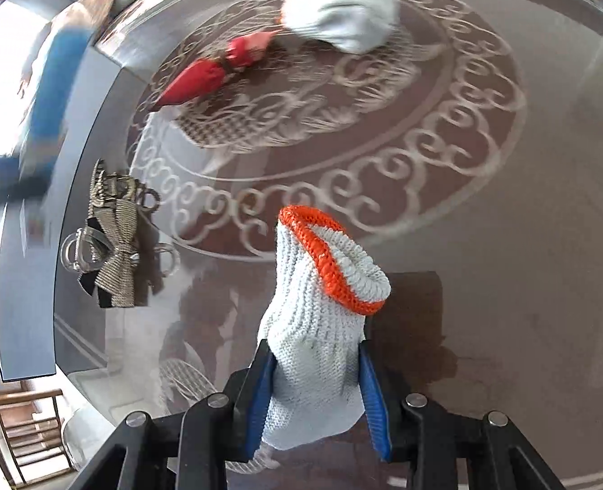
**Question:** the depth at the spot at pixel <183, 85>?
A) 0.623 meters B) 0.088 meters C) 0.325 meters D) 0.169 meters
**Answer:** D)

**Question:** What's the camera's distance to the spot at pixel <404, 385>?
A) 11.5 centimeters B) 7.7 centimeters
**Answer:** B)

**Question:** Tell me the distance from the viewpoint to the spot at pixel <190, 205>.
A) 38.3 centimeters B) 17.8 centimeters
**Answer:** B)

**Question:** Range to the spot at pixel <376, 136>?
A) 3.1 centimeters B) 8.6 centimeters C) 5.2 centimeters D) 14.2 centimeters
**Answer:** D)

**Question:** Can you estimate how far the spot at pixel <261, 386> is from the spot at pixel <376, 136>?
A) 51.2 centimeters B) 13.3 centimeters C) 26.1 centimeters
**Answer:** B)

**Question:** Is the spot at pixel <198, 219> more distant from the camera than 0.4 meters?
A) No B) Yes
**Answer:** A)

